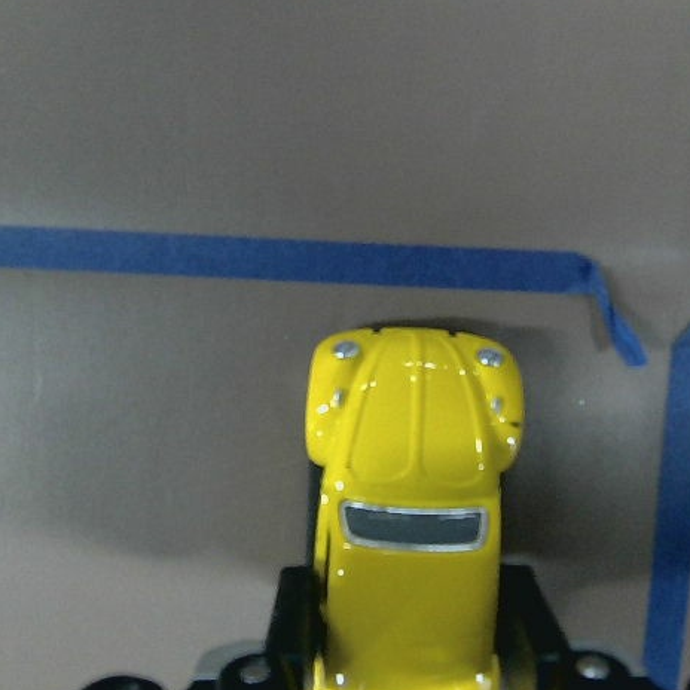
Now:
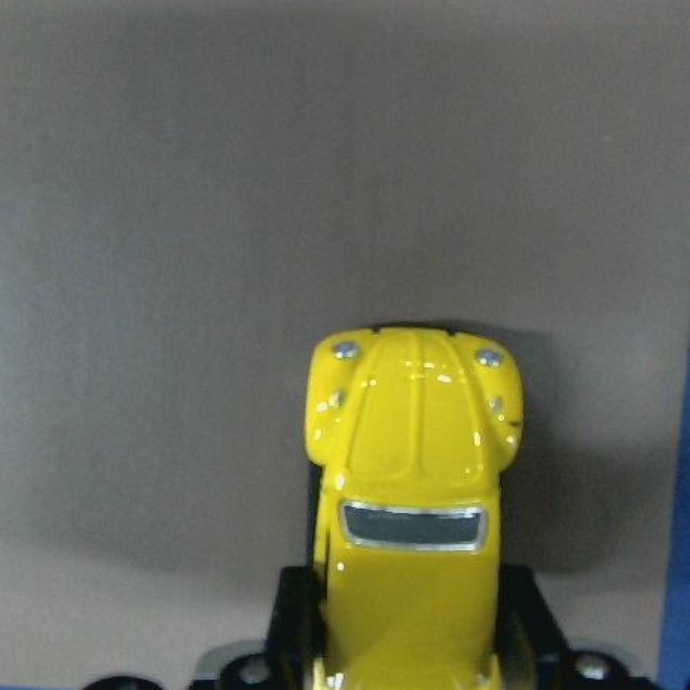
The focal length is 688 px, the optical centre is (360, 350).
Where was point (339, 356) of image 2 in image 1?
moved
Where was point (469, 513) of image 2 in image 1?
moved
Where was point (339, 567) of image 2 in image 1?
moved
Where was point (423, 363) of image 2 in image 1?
moved
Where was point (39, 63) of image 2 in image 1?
[23, 540]
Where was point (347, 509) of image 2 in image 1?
moved
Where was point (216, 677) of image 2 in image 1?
on the gripper
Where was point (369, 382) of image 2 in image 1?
moved
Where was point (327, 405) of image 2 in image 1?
moved
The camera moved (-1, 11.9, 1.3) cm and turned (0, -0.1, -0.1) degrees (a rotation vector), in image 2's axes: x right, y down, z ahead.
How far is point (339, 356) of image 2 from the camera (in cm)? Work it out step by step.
Match in image 1: it moved, so can't triangulate
Depth ≈ 15.0 cm
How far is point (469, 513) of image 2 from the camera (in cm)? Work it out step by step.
Match in image 1: it moved, so can't triangulate
Depth ≈ 13.8 cm
